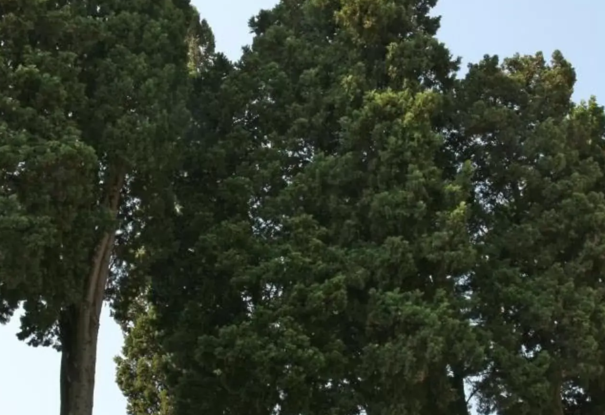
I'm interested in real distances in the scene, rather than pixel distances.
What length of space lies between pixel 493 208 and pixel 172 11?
7.36 m

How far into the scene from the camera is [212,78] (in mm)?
19442

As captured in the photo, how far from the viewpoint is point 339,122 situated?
57.6 feet

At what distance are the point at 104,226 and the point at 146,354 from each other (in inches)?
204

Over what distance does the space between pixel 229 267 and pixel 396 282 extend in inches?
113

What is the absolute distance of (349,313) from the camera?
15.6 m

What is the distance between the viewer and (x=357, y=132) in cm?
1717

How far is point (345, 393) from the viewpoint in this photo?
15.4m

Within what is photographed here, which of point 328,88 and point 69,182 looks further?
point 328,88

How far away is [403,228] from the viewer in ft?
53.0

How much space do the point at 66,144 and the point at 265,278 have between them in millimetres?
4145

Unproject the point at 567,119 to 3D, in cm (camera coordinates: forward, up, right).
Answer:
(1872, 170, 511)

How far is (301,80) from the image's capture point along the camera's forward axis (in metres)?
18.3

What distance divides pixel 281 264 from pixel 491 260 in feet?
13.8

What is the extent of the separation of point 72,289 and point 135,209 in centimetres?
301

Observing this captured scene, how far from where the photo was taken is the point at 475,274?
1720 cm

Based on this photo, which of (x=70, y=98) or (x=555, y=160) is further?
(x=555, y=160)

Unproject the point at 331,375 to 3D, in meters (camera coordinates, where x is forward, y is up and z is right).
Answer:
(15.12, -2.78, 0.46)

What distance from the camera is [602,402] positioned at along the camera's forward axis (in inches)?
672

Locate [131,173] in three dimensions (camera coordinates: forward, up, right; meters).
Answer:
(16.24, 0.62, -3.10)
